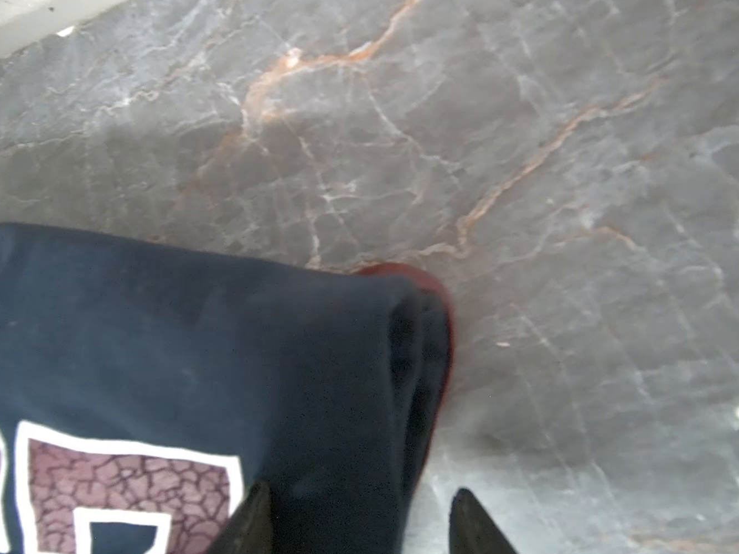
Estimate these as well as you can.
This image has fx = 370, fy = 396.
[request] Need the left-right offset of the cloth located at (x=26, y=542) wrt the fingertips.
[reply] Roughly 9.2 cm to the left.
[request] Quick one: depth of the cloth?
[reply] The depth is 10.2 cm.
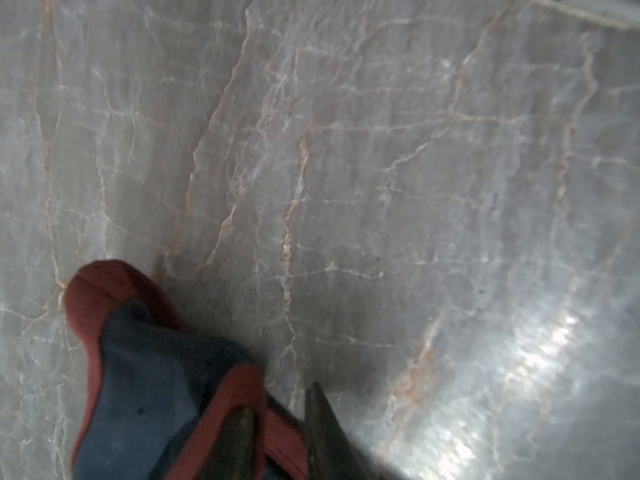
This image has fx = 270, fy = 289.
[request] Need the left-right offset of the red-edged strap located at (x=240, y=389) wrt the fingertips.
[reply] Roughly 1.2 cm to the left.
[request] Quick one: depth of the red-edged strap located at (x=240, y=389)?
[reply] The depth is 8.6 cm.
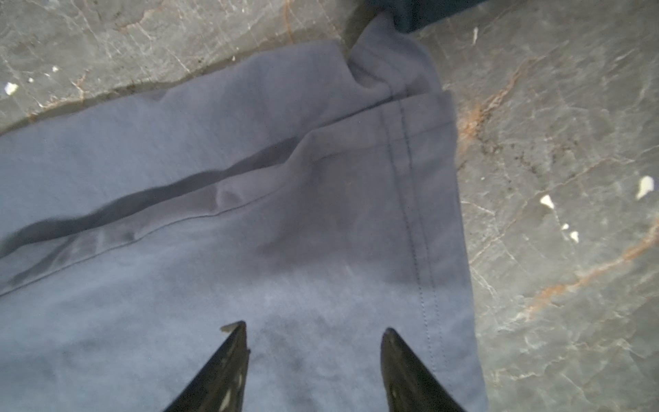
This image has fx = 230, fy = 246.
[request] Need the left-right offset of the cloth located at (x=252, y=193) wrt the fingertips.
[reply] Roughly 3.0 cm to the left.
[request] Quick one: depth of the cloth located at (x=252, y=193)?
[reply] The depth is 11.5 cm.
